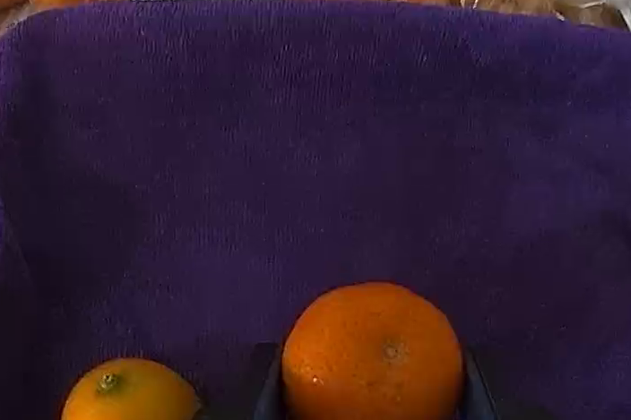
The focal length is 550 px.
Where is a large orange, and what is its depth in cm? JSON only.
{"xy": [373, 355], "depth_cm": 10.4}
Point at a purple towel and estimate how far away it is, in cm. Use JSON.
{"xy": [159, 177], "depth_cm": 15.2}
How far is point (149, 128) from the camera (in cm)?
15.1
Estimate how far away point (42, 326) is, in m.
0.119
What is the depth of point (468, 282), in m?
0.155
